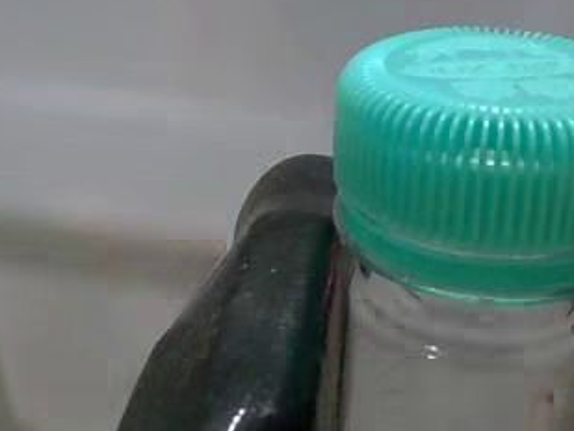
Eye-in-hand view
Input: Which has the larger distance to the camera, point <123, 229> or point <277, 251>?
Output: The more distant is point <123, 229>.
Input: Can you tell me whether point <168, 99> or point <400, 288> is closer to the camera?
Output: Point <400, 288>.
Input: How far is point <277, 251> to point <123, 229>?
Output: Close to 7.7 in.
Input: What's the camera depth reading for point <350, 138>?
Output: Approximately 2.7 in.
